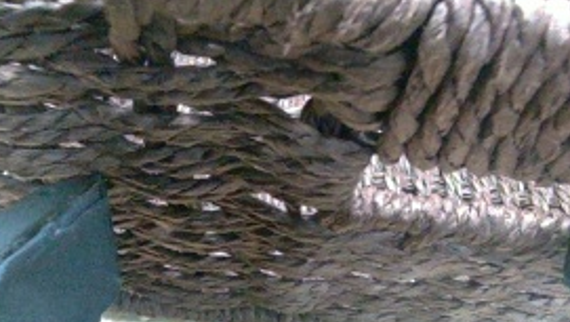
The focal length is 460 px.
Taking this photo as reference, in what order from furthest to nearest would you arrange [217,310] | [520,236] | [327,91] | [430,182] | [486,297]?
[430,182] → [217,310] → [486,297] → [520,236] → [327,91]

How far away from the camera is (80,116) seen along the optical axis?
6.5cm

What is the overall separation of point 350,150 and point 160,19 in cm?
3.2

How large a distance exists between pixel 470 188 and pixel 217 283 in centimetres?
11.5

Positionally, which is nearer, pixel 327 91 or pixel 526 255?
pixel 327 91

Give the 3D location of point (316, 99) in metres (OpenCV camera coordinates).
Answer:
(0.004, -0.008, 0.063)

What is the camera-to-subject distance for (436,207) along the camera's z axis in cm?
8.5

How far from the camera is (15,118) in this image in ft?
0.221

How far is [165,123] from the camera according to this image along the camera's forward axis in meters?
0.065

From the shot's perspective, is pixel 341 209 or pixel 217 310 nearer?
pixel 341 209

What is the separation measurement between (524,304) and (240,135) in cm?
8.4

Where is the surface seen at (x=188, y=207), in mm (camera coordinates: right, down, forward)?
(-20, 10, 97)

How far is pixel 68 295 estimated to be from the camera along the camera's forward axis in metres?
0.072

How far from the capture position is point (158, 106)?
64mm

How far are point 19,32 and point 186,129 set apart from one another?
0.075ft

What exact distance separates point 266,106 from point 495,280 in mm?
66

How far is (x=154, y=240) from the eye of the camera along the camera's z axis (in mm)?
103

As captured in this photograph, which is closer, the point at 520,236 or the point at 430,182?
the point at 520,236

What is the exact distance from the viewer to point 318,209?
3.29 inches

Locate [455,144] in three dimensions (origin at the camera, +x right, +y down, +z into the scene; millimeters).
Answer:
(23, -2, 61)

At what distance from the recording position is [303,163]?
0.072 meters

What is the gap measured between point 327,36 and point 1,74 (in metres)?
0.048

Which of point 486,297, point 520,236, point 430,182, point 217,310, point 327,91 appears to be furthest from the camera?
point 430,182
